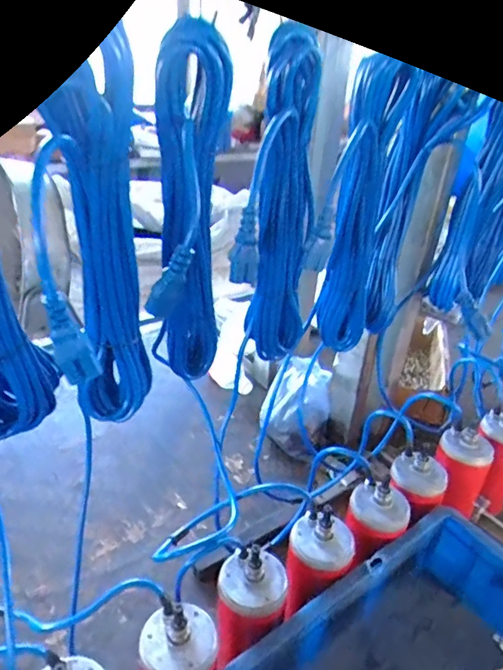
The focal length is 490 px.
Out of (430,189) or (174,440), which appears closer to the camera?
(430,189)

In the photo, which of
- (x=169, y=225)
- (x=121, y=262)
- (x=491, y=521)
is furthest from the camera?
(x=491, y=521)

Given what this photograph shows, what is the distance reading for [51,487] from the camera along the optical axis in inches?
32.36

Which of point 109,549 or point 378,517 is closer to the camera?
point 378,517

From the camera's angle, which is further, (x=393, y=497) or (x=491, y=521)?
(x=491, y=521)

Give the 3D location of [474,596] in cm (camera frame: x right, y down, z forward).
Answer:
(28.9, 33.8, 63.3)

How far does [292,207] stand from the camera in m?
0.51

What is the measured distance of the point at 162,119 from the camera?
40.1 cm

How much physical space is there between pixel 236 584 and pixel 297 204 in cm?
41.0

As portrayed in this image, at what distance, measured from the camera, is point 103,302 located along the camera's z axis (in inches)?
16.56

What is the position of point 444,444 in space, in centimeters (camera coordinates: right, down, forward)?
(29.8, 17.0, 75.9)

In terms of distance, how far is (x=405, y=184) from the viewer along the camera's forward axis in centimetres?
60.0

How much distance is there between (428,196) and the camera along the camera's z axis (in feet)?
2.19

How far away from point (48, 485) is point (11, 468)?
0.268 ft

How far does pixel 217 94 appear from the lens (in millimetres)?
384

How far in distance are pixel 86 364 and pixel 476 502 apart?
711 mm

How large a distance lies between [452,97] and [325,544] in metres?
0.51

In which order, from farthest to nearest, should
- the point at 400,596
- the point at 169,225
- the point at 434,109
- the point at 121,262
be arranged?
the point at 400,596, the point at 434,109, the point at 169,225, the point at 121,262

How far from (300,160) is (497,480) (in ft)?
2.28

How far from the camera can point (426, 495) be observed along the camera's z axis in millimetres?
668

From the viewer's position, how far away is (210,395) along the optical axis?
1066 millimetres

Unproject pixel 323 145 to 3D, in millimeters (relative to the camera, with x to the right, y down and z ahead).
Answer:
(123, -323, 832)

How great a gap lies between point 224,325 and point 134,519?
601 millimetres
